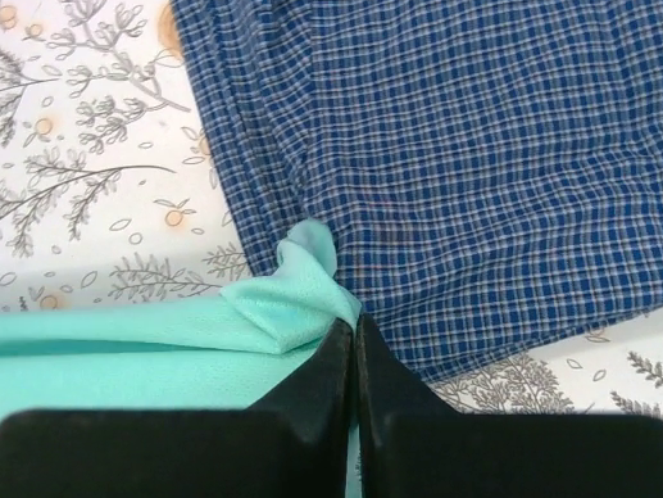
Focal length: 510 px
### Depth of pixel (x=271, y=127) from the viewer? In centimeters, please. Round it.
23 centimeters

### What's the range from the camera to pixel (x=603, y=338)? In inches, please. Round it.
9 inches

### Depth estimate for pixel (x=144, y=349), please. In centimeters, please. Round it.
21 centimeters

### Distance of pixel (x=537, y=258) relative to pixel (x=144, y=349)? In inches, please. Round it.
6 inches

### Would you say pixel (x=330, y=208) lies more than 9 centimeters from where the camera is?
yes

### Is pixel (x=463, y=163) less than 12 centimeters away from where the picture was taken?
no

